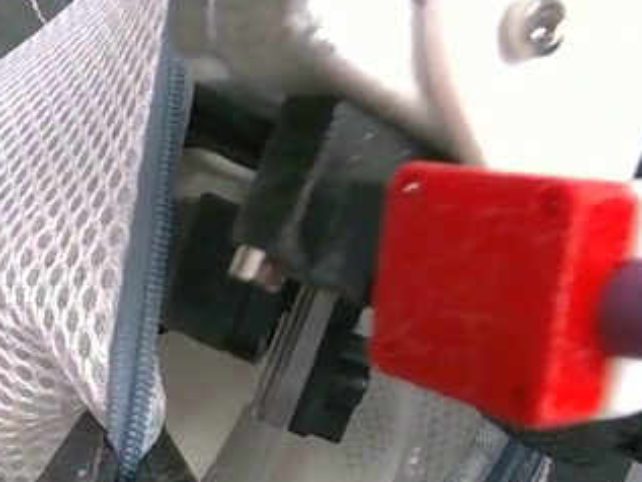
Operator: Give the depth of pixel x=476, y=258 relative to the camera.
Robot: 8.0 centimeters.
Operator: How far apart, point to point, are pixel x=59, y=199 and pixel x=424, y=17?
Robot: 7.2 centimeters.
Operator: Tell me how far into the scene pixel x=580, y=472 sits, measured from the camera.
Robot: 41.6 centimeters.
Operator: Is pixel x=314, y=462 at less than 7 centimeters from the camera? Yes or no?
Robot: No.
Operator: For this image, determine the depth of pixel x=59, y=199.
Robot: 13.4 centimeters.
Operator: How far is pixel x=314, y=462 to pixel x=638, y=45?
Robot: 10.6 centimeters.
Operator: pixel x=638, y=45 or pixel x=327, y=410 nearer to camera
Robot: Pixel x=638, y=45.
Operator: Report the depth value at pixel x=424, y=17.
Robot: 8.3 centimeters.
